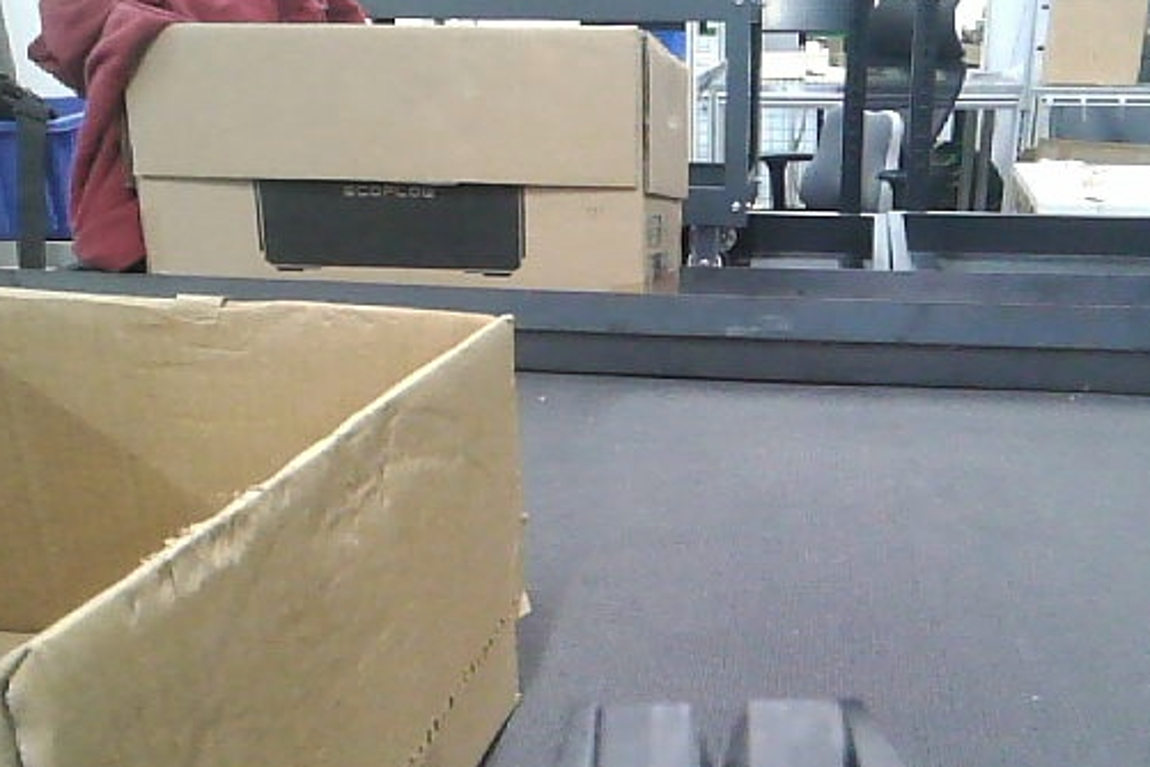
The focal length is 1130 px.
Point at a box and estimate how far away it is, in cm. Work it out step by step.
Location: (377, 152)
Endpoints: (133, 152), (686, 159)
Apparent size = √((686 - 133)² + (159 - 152)²) = 553 px
Actual size ≈ 48.3 cm
Depth = focal length × actual size / apparent size = 1130 × 48.3 / 553 = 98.7 cm
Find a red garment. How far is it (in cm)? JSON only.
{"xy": [102, 3], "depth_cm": 96.3}
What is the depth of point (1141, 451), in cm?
83.4
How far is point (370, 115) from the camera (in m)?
0.938
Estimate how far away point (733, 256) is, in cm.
164.5
